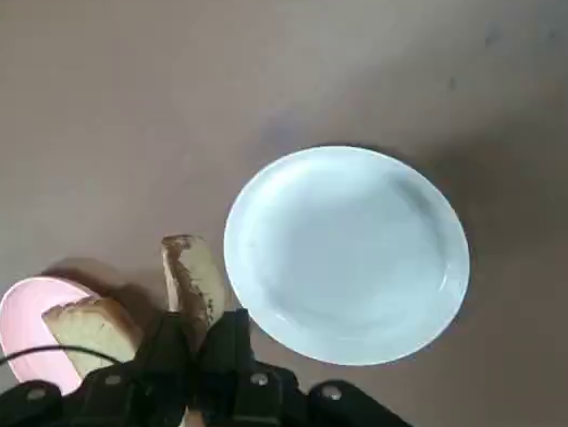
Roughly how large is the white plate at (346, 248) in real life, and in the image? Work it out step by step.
True size ≈ 18.4 cm
Edge pixels: (224, 255), (468, 255)
Size in pixels = 468 - 224 = 244 px
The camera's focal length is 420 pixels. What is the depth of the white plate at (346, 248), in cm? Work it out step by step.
Distance from the camera = focal length · true size / size in pixels = 420 · 18.4 / 244 = 31.7 cm
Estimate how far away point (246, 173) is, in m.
0.353
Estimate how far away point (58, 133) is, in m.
0.411
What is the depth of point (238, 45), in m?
0.323
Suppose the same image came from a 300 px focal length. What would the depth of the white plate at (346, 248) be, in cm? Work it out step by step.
Distance from the camera = focal length · true size / size in pixels = 300 · 18.4 / 244 = 22.6 cm
